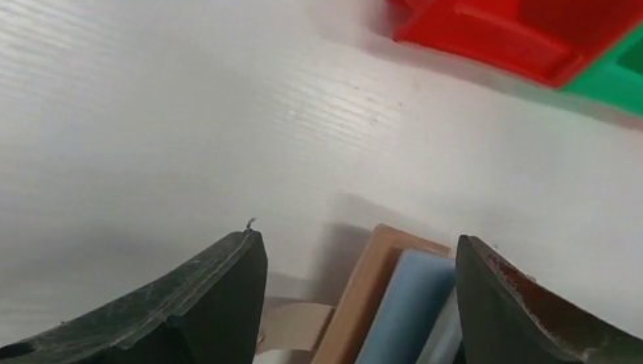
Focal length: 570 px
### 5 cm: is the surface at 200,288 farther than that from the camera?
Yes.

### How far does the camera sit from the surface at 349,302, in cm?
It's about 25.7 cm away.

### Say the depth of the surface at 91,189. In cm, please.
Around 20.7 cm.

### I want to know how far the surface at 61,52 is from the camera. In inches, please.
It's roughly 7.7 in from the lens.

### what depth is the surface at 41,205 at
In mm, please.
I'd estimate 199 mm.

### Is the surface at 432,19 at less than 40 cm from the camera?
Yes.

